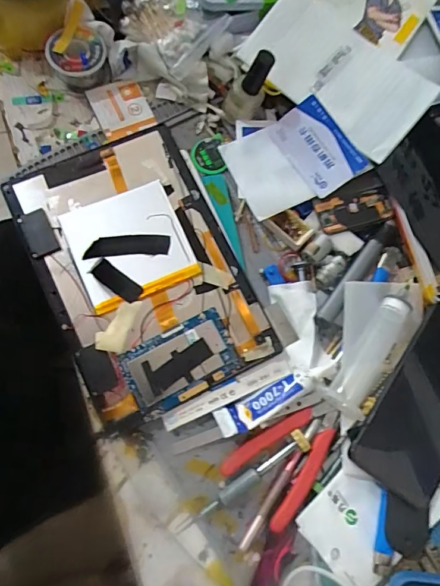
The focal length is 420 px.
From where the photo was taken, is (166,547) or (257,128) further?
(257,128)

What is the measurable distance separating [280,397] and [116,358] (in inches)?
5.45

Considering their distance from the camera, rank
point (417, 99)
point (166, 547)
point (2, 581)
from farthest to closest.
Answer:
point (2, 581) → point (417, 99) → point (166, 547)

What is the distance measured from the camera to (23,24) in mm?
405

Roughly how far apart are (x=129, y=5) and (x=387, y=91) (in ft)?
0.875

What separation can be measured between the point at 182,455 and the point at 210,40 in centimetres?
38.6

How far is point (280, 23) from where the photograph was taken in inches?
15.90

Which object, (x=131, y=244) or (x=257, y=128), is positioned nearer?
(x=131, y=244)

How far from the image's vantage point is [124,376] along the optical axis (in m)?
0.342

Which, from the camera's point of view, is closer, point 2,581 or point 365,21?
point 365,21

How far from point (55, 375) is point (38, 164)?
0.273 m

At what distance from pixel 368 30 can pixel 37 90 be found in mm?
327

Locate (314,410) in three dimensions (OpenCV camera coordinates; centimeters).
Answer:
(8.0, 9.9, 35.4)

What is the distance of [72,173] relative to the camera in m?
0.386

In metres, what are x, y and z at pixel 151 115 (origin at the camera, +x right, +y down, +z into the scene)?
(-0.067, -0.174, 0.411)

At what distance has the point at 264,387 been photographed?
1.167 ft

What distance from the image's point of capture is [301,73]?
39.2 centimetres

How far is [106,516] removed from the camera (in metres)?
0.952

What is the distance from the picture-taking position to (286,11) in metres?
0.401

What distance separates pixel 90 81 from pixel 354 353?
35.7 centimetres

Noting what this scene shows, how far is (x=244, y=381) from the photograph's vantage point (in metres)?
0.355

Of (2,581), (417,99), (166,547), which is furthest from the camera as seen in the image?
(2,581)

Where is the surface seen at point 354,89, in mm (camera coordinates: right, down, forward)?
(127, -193, 398)
